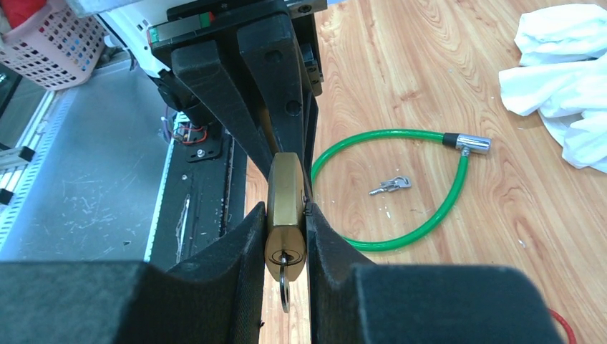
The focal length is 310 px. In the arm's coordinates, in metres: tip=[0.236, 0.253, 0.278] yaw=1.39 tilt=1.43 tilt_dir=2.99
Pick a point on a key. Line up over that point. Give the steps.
Key: at (399, 183)
Spot straight below the gripper: (288, 210)
Error right in the image ≈ 0.082 m
Error up in the image ≈ 0.148 m
Image right, in the arm's axes = (cos(yaw), sin(yaw)) = (cos(1.39), sin(1.39)) = (0.180, 0.984)
Image up, in the arm's axes = (-sin(yaw), cos(yaw)) = (-0.984, 0.180)
Move = error right * image right + error up * image up = 0.082 * (0.180, 0.984) + 0.148 * (-0.984, 0.180) = (-0.131, 0.107) m
Target = tip + move = (0.236, 0.253) + (-0.131, 0.107) = (0.105, 0.360) m
Length of the move = sqrt((-0.131)^2 + 0.107^2) = 0.169 m
Lined up to begin with (within 0.02 m)? 0.169 >= 0.02, so no
